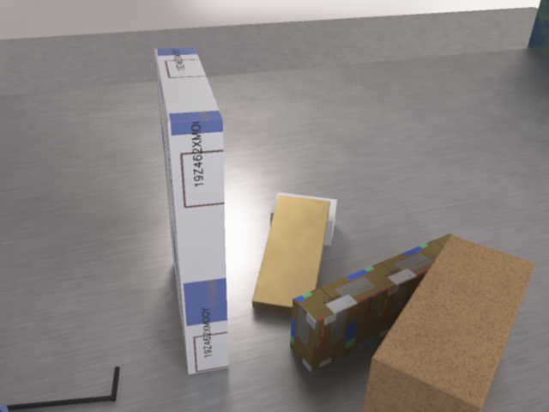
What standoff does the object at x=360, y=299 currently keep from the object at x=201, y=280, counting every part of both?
around 5.2 cm

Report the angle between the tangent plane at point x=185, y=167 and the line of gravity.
around 0 deg

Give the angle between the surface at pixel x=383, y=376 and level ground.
around 90 deg

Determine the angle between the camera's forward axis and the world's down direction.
around 58 deg

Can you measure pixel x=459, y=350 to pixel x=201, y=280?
around 17.0 cm

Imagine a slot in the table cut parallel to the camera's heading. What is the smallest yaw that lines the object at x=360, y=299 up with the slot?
around 57 deg

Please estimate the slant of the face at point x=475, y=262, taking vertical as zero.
around 90 deg

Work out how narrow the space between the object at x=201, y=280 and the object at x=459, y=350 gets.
around 11.4 cm

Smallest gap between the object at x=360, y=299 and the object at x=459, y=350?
around 0.8 cm

